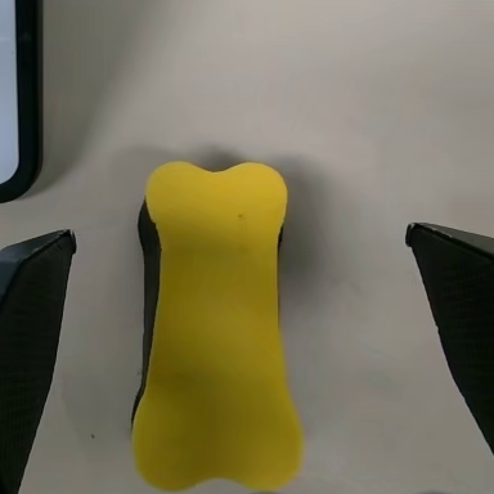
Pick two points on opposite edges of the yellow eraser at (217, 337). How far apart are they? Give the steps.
Actual size ≈ 6.6 cm
Opposite edges: (217, 171), (217, 479)
Apparent size = 479 - 171 = 308 px
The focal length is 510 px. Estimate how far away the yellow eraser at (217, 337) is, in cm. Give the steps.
Distance = focal length · actual size / apparent size = 510 · 6.6 / 308 = 10.9 cm
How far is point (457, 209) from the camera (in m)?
0.135
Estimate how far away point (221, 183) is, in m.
0.118
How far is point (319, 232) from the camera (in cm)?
13.4
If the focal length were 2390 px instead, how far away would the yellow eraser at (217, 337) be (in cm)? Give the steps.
Distance = focal length · actual size / apparent size = 2390 · 6.6 / 308 = 51.2 cm
